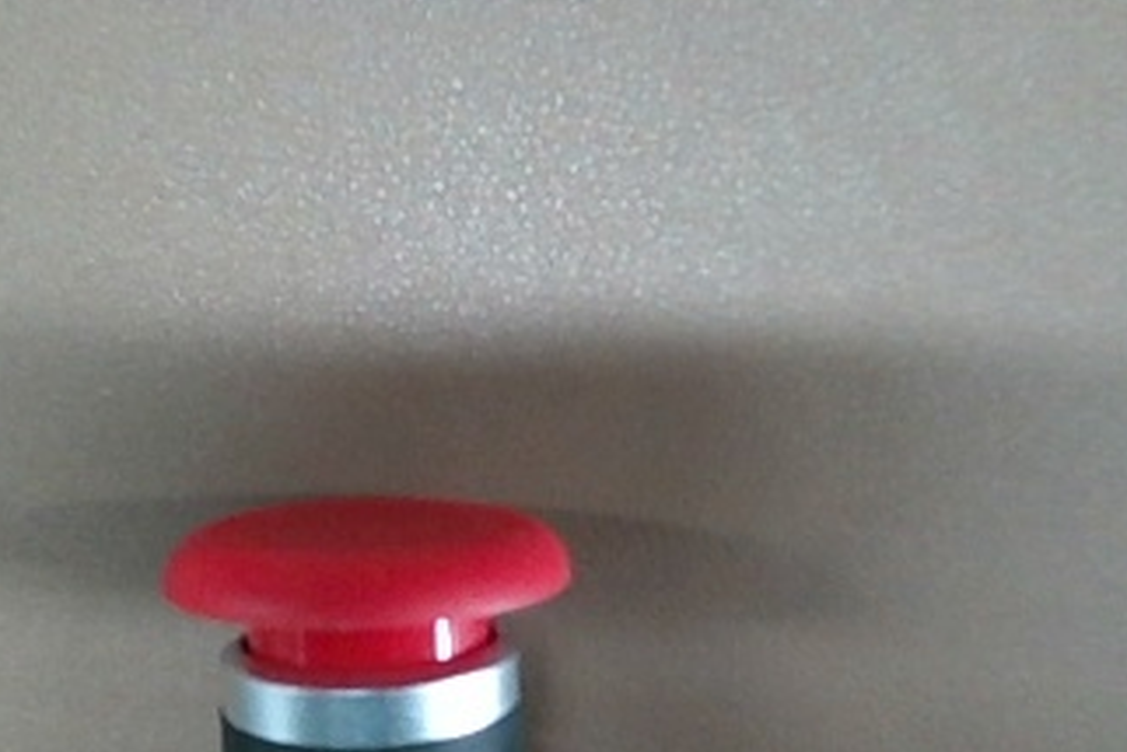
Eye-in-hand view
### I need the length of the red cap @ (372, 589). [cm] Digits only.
3.7

